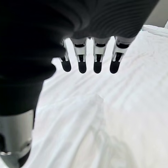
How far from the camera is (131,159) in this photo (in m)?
0.18

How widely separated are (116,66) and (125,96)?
0.545ft

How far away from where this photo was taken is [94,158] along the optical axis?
19.0cm

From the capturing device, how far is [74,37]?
121mm

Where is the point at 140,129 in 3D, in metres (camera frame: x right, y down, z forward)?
(0.119, 0.095, 0.225)

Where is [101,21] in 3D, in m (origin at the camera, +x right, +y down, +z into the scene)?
(0.014, -0.047, 0.085)

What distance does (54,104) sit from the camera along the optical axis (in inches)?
12.07

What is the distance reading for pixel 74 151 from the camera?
0.20 meters

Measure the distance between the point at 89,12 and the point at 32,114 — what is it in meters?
0.07

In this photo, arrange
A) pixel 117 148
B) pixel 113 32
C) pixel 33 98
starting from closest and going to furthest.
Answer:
pixel 33 98 < pixel 113 32 < pixel 117 148

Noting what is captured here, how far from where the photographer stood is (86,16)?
69 mm

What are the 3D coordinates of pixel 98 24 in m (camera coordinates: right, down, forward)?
(0.011, -0.046, 0.087)

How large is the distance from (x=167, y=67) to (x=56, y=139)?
46.0 cm

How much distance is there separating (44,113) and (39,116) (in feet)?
0.04

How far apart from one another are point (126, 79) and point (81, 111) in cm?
20.1

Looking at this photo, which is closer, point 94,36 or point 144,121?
point 94,36

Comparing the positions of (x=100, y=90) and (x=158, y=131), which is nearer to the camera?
(x=158, y=131)

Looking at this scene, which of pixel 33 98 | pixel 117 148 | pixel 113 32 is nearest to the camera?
pixel 33 98

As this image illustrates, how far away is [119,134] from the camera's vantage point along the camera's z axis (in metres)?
0.22

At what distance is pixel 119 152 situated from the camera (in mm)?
194

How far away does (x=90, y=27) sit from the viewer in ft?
0.29

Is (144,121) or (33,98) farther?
(144,121)

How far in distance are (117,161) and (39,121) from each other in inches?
7.47
